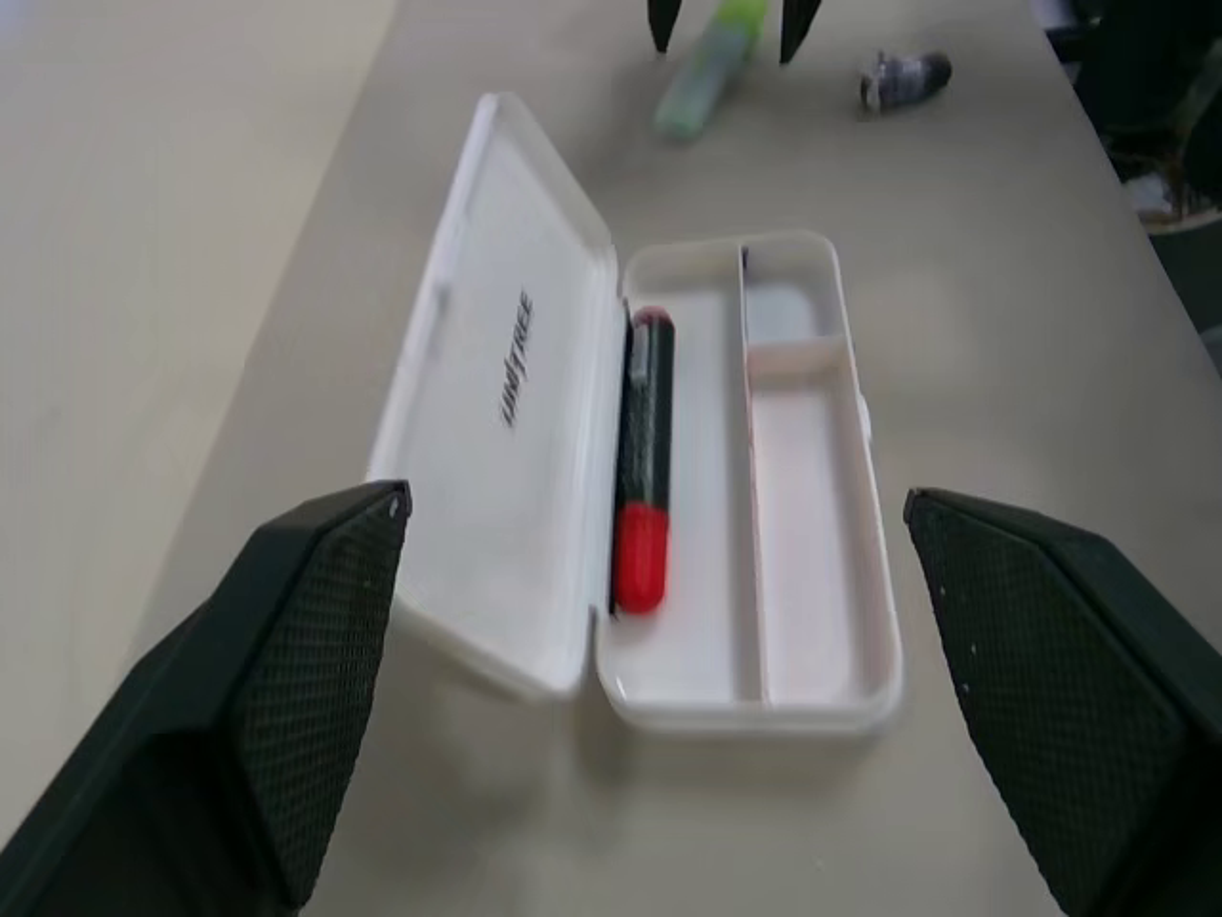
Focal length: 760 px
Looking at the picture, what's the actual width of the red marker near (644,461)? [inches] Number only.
0.7
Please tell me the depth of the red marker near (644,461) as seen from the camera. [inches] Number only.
9.6
